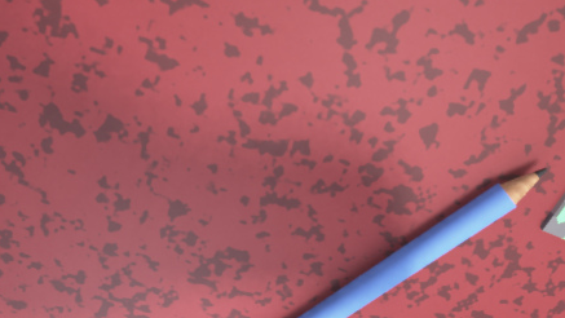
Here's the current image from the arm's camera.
I'm trying to tell which is farther from the camera, the pen near (383, 277) or pixel (330, 36). -> The pen near (383, 277)
Distance between the pen near (383, 277) and pixel (158, 43) please -> 3.5in
which of pixel (158, 43) and pixel (14, 312) does the camera see from farther away -> Pixel (14, 312)
In the actual world, pixel (14, 312) is how far from pixel (502, 163)? -> 6.0in
